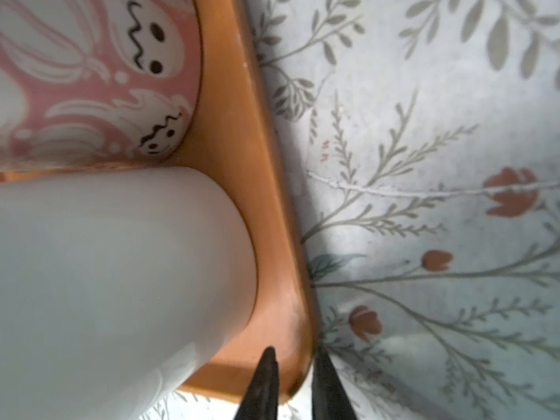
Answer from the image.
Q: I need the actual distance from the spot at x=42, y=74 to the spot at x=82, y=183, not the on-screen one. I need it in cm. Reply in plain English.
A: They're about 2.8 centimetres apart.
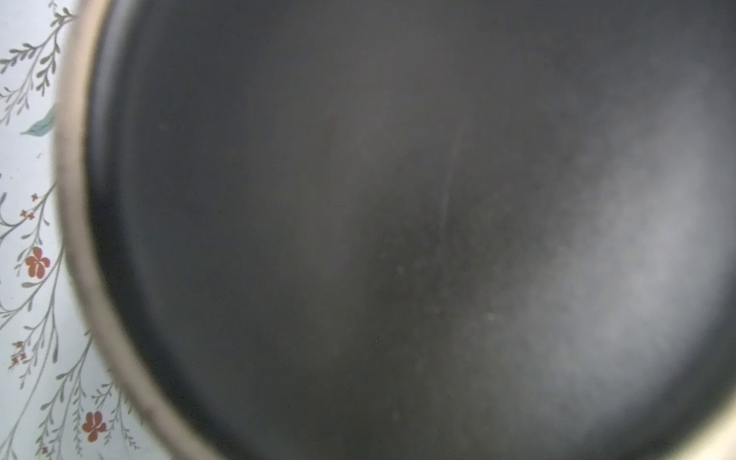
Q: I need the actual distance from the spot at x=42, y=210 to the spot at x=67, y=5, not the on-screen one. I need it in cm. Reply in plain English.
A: They're about 10.9 centimetres apart.
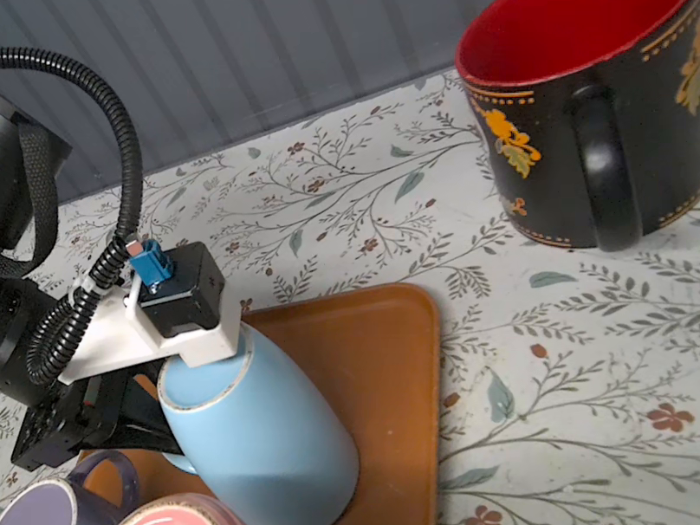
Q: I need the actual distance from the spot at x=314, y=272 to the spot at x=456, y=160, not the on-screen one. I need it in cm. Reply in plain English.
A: They're about 13.1 centimetres apart.
